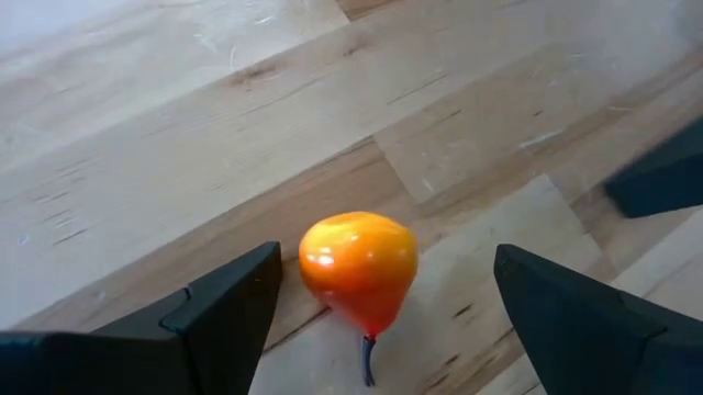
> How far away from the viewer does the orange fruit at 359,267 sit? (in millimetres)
About 87 mm.
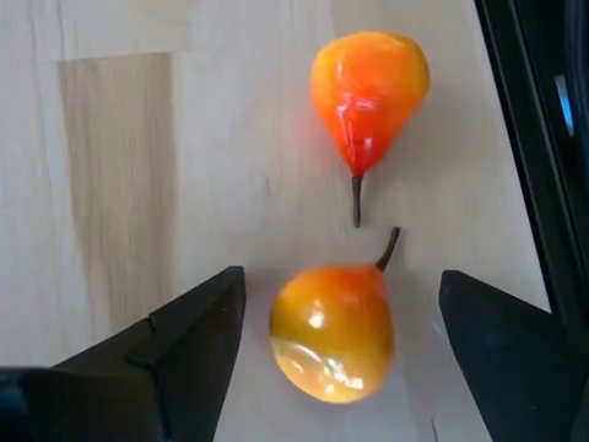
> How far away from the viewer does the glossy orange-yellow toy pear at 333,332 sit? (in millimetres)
About 94 mm.
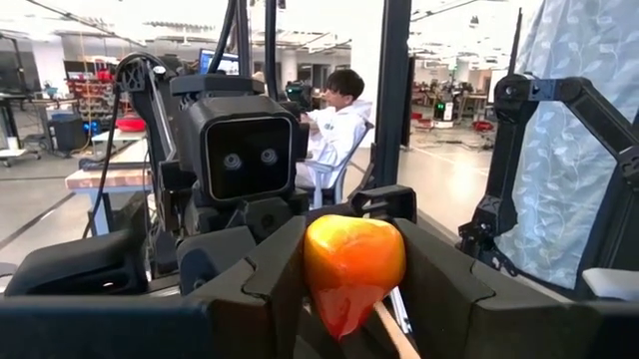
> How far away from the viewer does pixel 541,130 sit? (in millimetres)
About 2126 mm.
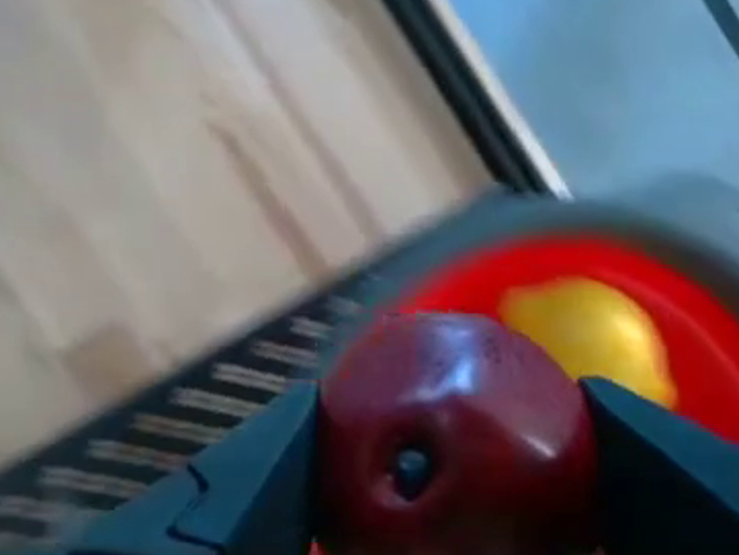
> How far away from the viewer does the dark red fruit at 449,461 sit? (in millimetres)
About 83 mm.
